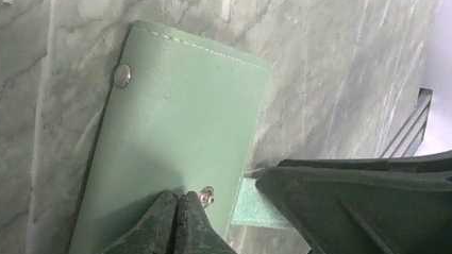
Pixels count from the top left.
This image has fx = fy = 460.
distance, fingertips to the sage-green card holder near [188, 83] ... 38 mm
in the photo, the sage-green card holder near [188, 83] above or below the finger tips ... above
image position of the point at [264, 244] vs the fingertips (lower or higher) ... lower
